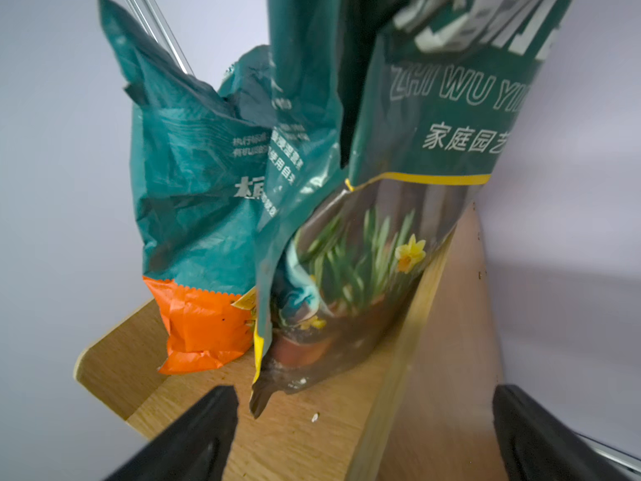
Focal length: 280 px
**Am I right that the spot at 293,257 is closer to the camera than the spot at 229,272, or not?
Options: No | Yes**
Yes

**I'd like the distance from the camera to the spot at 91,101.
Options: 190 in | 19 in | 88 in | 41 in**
19 in

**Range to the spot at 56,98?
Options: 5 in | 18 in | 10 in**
18 in

